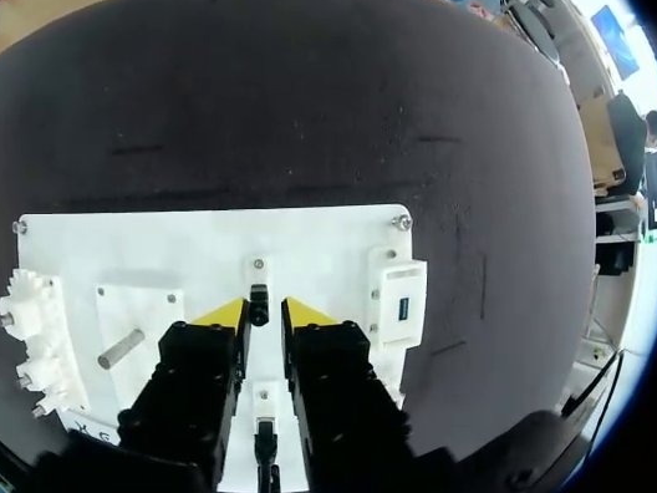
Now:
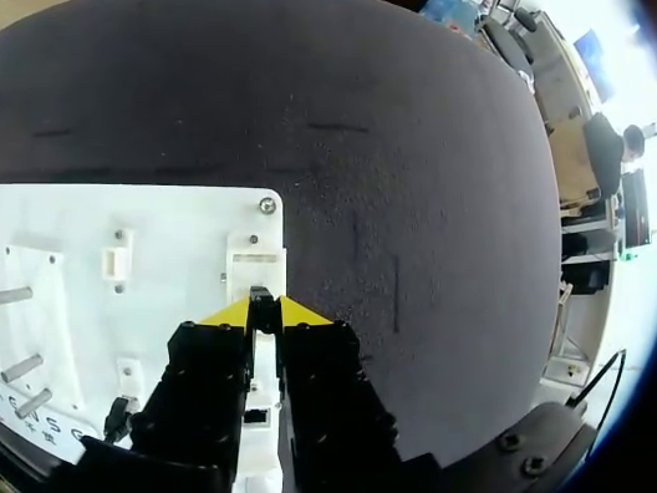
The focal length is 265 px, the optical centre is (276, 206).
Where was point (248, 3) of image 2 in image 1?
[330, 4]
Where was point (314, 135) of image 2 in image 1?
[422, 147]
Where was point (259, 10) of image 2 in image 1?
[344, 13]
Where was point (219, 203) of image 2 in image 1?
[357, 222]
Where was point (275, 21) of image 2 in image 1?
[364, 26]
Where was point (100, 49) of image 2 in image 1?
[174, 52]
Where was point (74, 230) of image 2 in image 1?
[192, 263]
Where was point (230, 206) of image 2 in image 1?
[368, 223]
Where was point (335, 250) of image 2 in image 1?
[444, 253]
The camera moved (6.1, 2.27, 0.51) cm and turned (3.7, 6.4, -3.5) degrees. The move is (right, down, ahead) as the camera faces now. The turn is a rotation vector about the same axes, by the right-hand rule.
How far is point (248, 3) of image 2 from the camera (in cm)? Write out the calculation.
Same point in image 1: (330, 4)
Lens distortion: too large to triangulate
Estimated depth ≈ 18.1 cm
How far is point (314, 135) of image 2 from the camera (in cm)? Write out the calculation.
Same point in image 1: (422, 147)
Lens distortion: too large to triangulate
Estimated depth ≈ 16.9 cm
